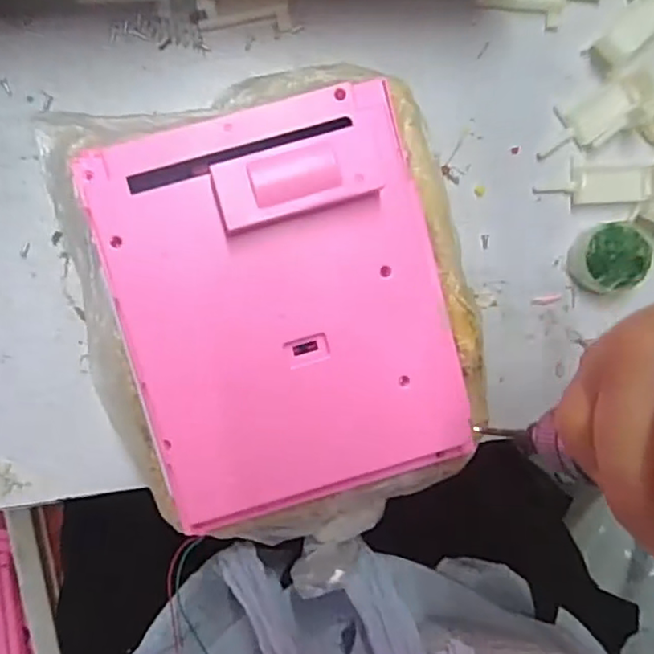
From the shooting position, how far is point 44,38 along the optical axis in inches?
10.84

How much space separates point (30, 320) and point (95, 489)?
0.287 feet

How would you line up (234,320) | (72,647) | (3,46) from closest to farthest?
(234,320) → (3,46) → (72,647)

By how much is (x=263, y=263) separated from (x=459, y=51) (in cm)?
15.0

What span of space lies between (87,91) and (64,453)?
171mm

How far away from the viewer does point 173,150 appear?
23.4 centimetres

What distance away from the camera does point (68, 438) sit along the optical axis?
11.53 inches

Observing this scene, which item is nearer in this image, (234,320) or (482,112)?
(234,320)

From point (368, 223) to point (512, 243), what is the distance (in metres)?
0.103

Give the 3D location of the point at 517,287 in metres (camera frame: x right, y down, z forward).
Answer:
(0.093, -0.019, 0.314)

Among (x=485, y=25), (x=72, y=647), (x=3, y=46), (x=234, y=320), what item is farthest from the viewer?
(x=72, y=647)

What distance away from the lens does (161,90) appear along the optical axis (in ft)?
0.941

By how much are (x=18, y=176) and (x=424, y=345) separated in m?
0.199

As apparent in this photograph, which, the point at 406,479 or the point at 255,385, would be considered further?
the point at 406,479

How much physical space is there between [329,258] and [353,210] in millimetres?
20

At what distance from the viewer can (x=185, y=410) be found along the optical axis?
24.2cm

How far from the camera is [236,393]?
24.4cm

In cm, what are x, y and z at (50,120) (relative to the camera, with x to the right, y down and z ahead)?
(-11.4, -8.5, 25.1)

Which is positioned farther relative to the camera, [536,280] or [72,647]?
[72,647]

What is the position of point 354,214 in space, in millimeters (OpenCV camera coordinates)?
(10, -43, 243)

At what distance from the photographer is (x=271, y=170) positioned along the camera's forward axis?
0.222 m

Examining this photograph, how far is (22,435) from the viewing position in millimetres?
292

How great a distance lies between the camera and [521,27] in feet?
1.000
